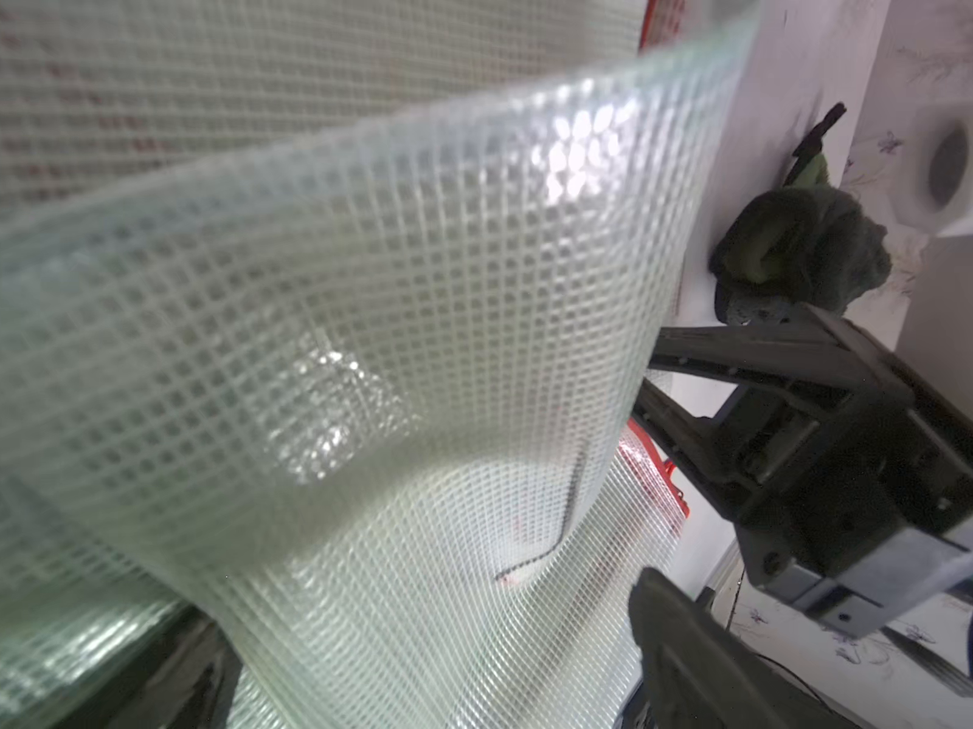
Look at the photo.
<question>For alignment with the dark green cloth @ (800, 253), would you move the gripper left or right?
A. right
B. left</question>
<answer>A</answer>
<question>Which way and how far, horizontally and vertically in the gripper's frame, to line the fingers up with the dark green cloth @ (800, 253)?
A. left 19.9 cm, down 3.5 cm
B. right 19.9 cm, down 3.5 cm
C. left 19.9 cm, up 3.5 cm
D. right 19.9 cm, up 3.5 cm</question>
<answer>D</answer>
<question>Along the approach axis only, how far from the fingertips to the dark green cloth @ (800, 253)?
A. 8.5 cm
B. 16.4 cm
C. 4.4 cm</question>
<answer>B</answer>
